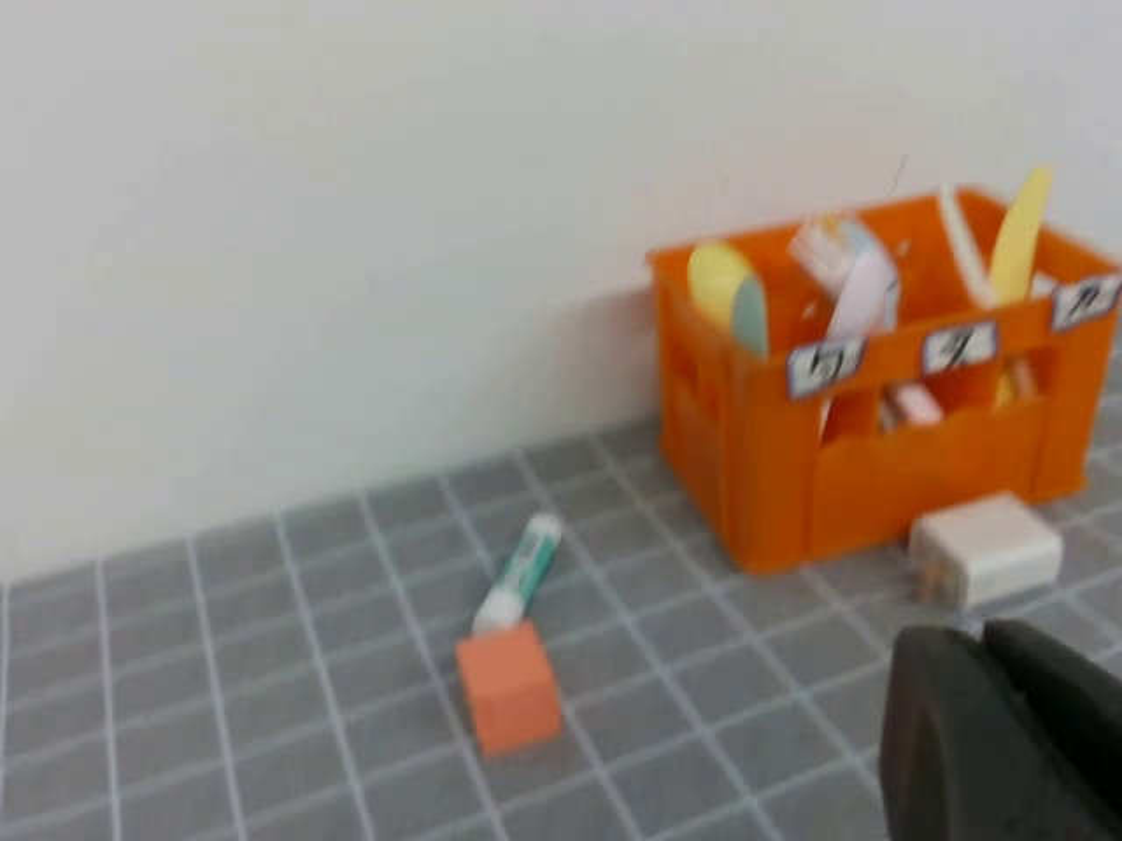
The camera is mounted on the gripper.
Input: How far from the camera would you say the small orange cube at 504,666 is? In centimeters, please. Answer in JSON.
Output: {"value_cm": 46.6}
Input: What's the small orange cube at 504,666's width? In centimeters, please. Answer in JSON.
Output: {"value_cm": 3.8}
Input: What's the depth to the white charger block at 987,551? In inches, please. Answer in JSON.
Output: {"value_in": 20.2}
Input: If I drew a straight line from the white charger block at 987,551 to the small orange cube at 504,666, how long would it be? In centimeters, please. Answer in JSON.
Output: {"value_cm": 24.0}
